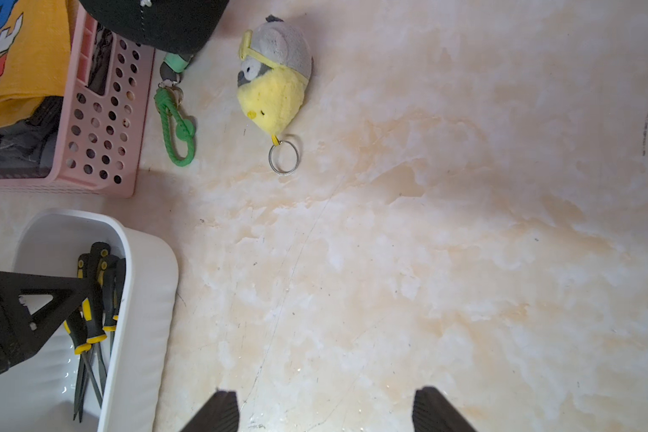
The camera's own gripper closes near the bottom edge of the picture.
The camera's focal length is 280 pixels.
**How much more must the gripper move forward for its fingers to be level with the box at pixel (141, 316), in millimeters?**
roughly 132 millimeters

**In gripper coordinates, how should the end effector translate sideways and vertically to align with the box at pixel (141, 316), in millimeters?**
157 millimeters to the left / 69 millimeters down

